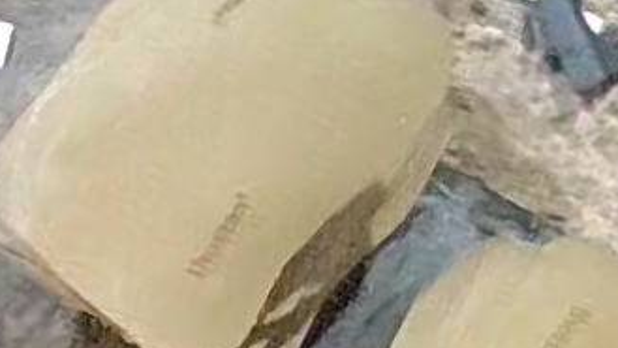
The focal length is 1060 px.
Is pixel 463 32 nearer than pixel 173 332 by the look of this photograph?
No

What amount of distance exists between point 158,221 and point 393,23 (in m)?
0.181

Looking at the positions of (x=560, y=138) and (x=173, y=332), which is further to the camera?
(x=560, y=138)

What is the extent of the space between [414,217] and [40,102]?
23.9 centimetres

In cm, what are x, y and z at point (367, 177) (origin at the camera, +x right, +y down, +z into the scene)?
(3.3, 0.2, 59.8)

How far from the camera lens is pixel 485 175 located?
2.374 ft

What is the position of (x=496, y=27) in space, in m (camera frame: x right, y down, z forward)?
(0.137, -0.107, 0.767)

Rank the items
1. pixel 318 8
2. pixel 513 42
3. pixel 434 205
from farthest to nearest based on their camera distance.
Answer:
1. pixel 513 42
2. pixel 434 205
3. pixel 318 8

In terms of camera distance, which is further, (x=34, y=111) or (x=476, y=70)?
(x=476, y=70)

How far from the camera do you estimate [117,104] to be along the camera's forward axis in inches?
23.36

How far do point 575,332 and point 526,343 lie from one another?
2.9 centimetres

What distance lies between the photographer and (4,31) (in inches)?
31.62

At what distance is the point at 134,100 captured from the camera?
0.593m

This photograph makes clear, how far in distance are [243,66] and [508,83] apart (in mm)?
233

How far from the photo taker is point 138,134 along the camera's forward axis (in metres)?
0.588

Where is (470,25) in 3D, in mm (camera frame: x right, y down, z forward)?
(118, -109, 769)

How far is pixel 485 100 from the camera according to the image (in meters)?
0.749

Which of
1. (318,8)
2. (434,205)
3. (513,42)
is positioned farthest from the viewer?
(513,42)

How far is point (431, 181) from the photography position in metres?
0.706

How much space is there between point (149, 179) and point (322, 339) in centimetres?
14.7

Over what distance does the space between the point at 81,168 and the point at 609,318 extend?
1.006ft

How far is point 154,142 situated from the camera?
1.923ft

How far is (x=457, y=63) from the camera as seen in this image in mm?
753
